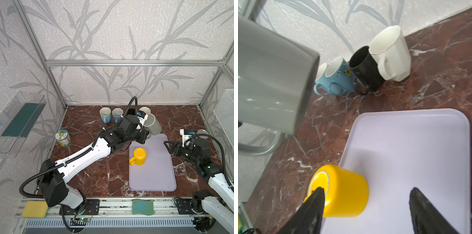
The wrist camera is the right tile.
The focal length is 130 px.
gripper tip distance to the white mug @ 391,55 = 28.4 cm
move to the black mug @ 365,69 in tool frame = Right by 0.7 cm, up by 3.5 cm, forward by 32.7 cm
